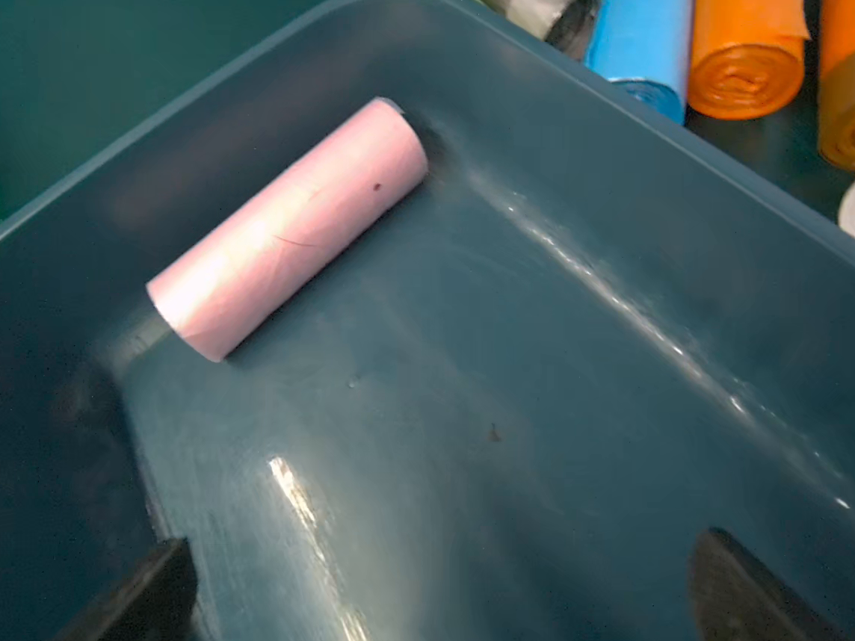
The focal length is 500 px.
> Which way does the blue roll at (637, 54) travel if it's shoved outward, away from the photo's middle, right or left?
[1] left [2] right
2
> If an object sitting exactly at the photo's centre swapped places with the blue roll at (637, 54), which way would that object move, left or right?
[1] right [2] left
1
